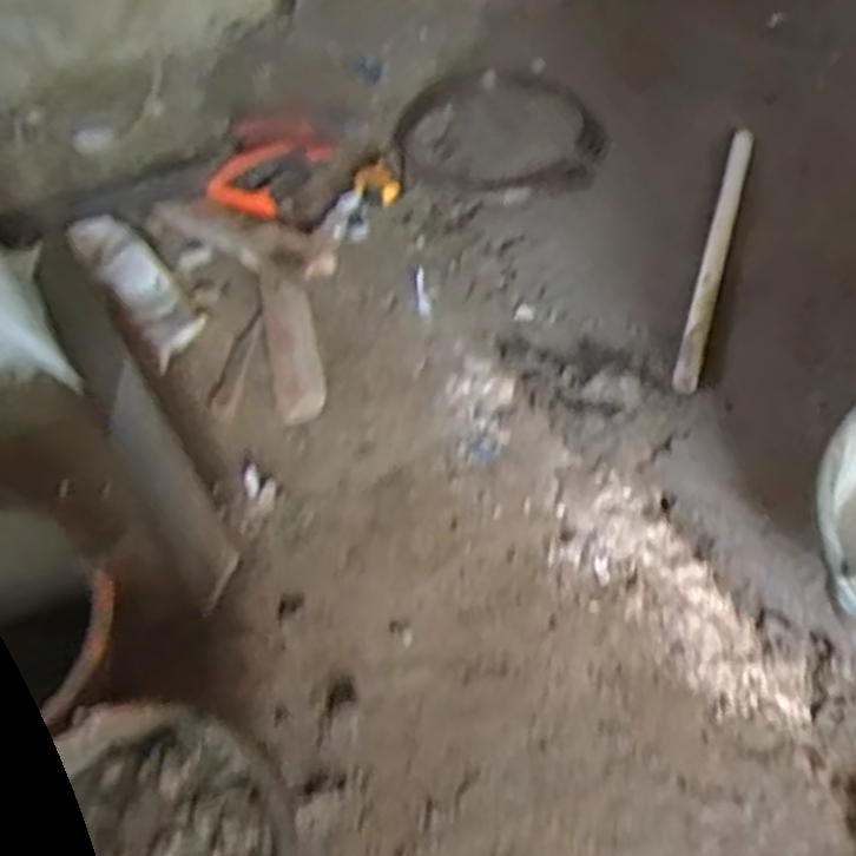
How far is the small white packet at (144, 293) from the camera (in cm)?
119.8
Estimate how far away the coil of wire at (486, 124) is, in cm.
139.6
